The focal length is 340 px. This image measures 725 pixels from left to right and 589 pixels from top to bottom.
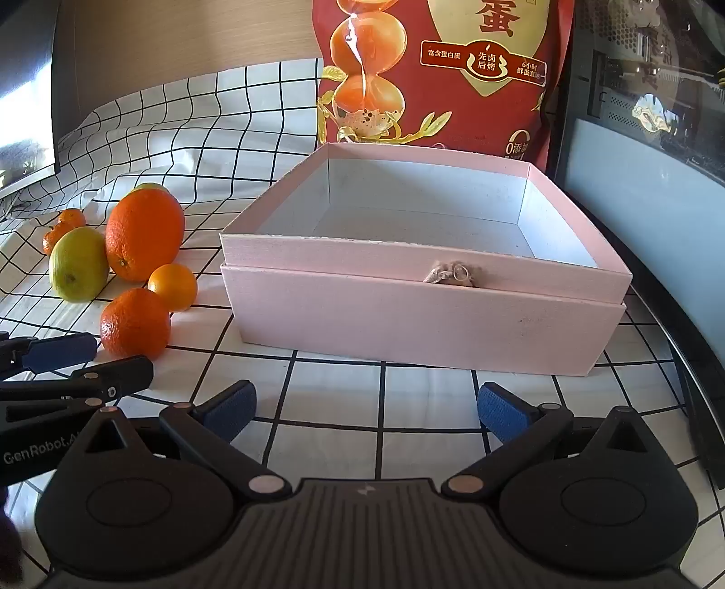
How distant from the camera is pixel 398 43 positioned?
24.0cm

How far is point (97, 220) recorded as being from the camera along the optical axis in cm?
34.4

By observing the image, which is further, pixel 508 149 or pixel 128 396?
pixel 508 149

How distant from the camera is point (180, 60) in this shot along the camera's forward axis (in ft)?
1.074

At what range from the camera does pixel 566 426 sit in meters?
0.071

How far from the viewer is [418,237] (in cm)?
27.4

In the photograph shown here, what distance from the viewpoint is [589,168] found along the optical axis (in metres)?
0.255

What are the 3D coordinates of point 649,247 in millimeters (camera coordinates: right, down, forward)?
(203, -42, 177)

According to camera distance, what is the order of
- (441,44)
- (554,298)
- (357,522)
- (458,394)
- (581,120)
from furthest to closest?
1. (581,120)
2. (441,44)
3. (458,394)
4. (554,298)
5. (357,522)

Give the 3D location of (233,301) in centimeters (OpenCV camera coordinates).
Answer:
(-6.8, -0.2, 16.3)

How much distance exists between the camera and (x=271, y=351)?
0.586 feet

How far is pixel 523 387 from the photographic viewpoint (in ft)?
0.519

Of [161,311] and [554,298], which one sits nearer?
[554,298]

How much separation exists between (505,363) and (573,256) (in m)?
0.092

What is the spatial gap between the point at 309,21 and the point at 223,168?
0.220m

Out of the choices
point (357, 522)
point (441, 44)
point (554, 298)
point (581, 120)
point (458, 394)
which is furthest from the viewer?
point (581, 120)

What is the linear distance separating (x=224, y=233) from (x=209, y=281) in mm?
102

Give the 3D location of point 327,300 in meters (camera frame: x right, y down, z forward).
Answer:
(-0.018, -0.002, 0.154)

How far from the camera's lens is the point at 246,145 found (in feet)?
1.191

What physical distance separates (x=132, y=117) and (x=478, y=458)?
59.9 centimetres

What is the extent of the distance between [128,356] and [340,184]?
0.771 feet

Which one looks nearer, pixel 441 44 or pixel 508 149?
pixel 441 44

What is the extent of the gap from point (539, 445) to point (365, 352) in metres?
0.114
